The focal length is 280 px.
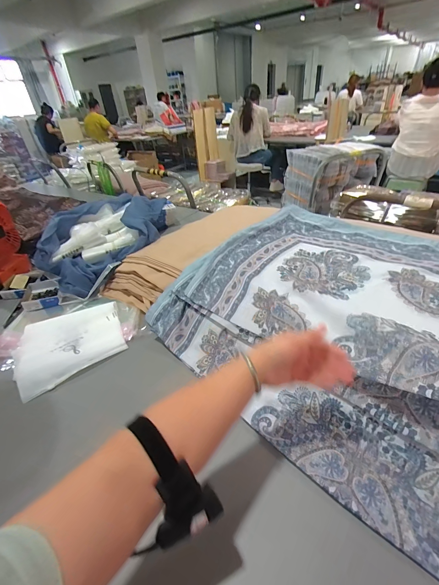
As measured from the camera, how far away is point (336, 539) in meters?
0.353

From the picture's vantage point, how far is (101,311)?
757mm

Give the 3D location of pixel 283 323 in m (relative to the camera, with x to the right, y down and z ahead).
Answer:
(0.129, 0.062, 0.557)

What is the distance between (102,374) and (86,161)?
1.979 meters

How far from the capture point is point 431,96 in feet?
6.615

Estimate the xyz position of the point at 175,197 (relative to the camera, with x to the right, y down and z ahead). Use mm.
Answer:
(-257, -560, 1619)

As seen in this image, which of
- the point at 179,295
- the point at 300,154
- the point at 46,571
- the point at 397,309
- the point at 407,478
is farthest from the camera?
the point at 300,154

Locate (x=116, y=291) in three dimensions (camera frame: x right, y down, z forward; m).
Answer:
(-0.319, -0.002, 0.852)

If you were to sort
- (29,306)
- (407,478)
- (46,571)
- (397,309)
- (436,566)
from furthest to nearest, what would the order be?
(29,306)
(397,309)
(407,478)
(436,566)
(46,571)

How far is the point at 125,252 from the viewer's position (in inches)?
35.17

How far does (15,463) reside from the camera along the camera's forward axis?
525 mm

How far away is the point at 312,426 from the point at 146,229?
756 millimetres

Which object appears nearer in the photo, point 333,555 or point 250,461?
point 333,555

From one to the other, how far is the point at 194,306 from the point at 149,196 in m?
1.416

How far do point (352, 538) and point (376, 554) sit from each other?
28mm

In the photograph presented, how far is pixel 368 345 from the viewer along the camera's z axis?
46.6 cm

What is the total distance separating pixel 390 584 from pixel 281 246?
2.146ft

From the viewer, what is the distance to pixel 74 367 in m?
0.623

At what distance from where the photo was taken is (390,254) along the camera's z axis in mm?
704

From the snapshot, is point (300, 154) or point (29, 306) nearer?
point (29, 306)

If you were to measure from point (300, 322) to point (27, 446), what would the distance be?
1.931 feet

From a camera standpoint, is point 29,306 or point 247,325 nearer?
point 247,325

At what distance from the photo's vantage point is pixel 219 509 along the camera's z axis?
0.300 m
